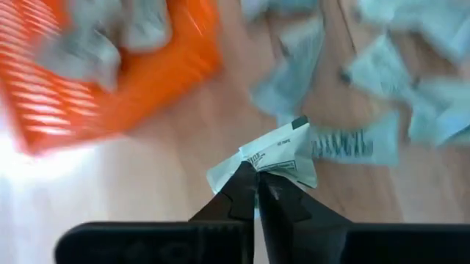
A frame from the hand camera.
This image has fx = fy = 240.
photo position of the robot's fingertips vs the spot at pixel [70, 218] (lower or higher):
higher
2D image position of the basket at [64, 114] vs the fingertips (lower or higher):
higher
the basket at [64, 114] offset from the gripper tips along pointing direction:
3.4 centimeters
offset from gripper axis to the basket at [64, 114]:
10.9 centimeters to the left; 2.0 centimeters up
